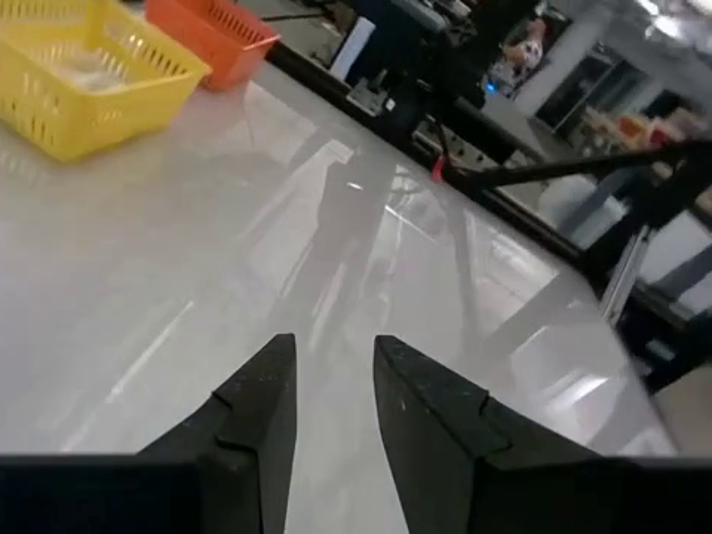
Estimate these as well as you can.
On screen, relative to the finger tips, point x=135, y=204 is higher.
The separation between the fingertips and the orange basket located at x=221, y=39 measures 0.431 m.
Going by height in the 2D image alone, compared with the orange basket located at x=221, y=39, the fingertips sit lower.
